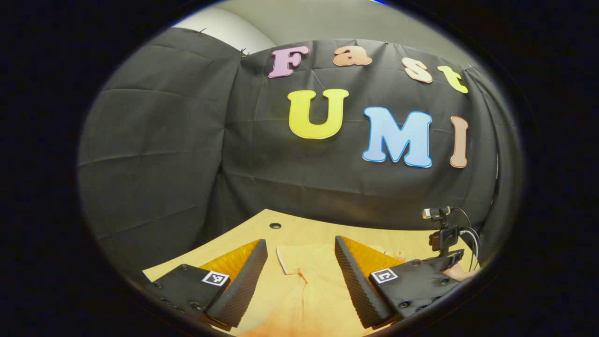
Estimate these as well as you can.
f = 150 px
Which is nearer in depth, the point at (x=308, y=157) or the point at (x=251, y=193)?
The point at (x=308, y=157).
Any idea how far the point at (x=266, y=110) is from the point at (x=304, y=196)?
65.1cm.
Give me the depth of the point at (x=286, y=222).
72.5cm.
Which sits closer to the camera, the point at (x=299, y=61) or the point at (x=405, y=114), in this frame?
The point at (x=405, y=114).
